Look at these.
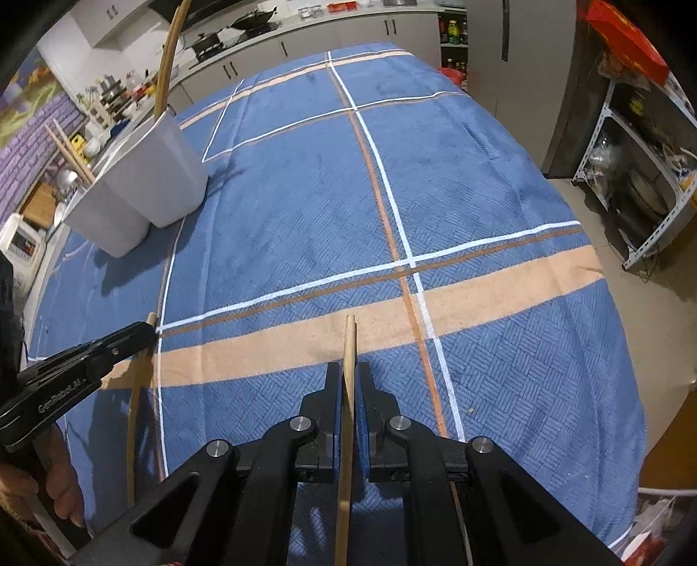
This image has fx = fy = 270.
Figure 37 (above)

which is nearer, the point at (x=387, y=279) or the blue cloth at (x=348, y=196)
Looks like the point at (x=387, y=279).
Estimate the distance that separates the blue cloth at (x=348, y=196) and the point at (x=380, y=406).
About 5.6 inches apart.
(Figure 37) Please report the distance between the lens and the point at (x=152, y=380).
It's 6.2 inches away.
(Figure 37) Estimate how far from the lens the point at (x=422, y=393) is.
Maybe 4.8 inches.
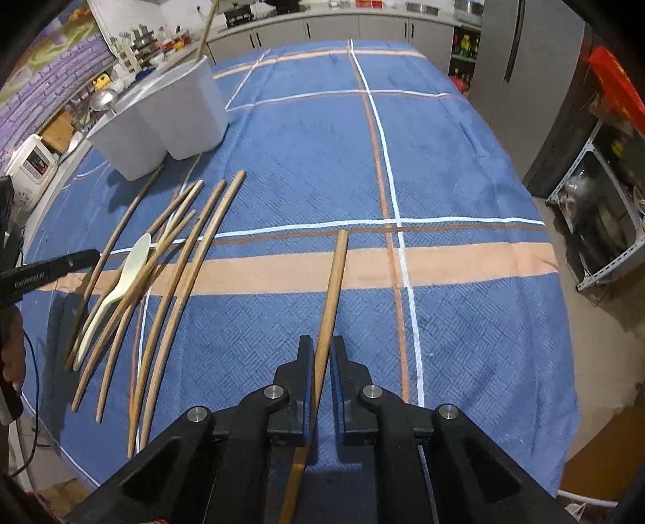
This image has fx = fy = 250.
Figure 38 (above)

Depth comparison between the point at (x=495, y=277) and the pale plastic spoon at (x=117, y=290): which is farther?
I'd go with the pale plastic spoon at (x=117, y=290).
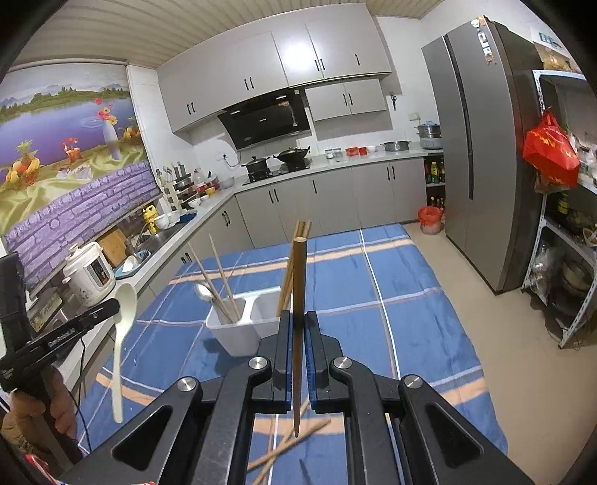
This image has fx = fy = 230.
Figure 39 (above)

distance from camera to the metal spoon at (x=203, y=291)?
I'd estimate 16.4 inches.
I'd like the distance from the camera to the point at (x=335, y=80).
About 71.0 inches.
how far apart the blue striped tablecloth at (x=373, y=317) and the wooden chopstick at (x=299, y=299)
It's about 13.7 inches.
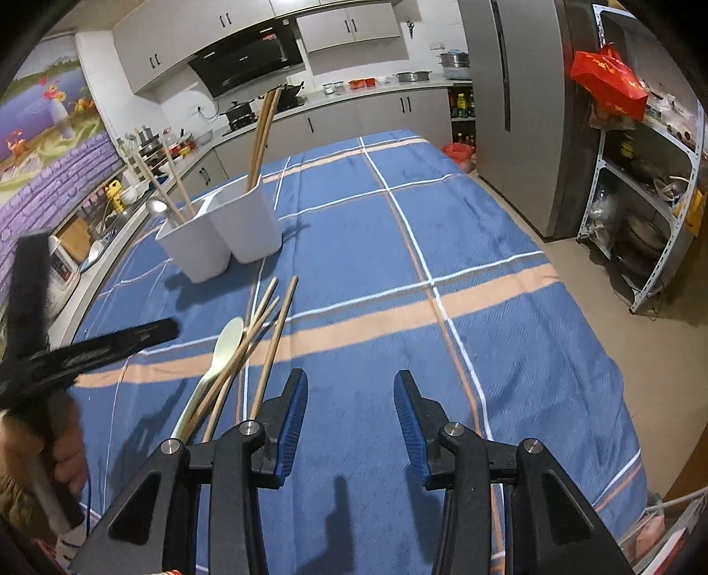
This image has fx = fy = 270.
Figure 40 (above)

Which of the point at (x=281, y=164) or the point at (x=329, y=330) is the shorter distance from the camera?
It looks like the point at (x=329, y=330) is nearer.
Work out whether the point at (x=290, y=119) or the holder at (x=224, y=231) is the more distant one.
Farther: the point at (x=290, y=119)
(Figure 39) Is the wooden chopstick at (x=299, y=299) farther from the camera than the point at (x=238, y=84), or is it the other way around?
Looks like the point at (x=238, y=84).
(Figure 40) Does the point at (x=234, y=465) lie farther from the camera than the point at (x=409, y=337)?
No.
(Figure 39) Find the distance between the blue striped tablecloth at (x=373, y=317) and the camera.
About 16.1 inches.
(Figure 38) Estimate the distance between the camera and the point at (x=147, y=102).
5.5 inches.
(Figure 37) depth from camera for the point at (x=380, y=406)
Around 3.6 inches.
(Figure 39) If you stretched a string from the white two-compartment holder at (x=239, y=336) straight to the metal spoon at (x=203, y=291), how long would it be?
Just about 4.6 inches.
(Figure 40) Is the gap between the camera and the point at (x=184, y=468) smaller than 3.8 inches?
Yes.
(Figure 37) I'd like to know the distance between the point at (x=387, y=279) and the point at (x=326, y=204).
~2.9 inches
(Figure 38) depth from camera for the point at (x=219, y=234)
6.8 inches.
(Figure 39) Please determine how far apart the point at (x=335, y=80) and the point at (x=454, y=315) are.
Roughly 95.5 inches.
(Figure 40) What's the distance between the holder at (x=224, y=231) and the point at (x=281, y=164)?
Best guess: 15.9 inches.
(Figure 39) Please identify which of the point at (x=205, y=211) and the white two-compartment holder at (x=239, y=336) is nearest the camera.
The white two-compartment holder at (x=239, y=336) sits closer.
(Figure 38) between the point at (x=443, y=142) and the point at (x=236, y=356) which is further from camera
the point at (x=443, y=142)
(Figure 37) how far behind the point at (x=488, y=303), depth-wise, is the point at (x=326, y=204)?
Just about 2.0 inches.
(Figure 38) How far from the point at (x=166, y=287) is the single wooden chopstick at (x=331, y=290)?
That's roughly 4.8 inches.
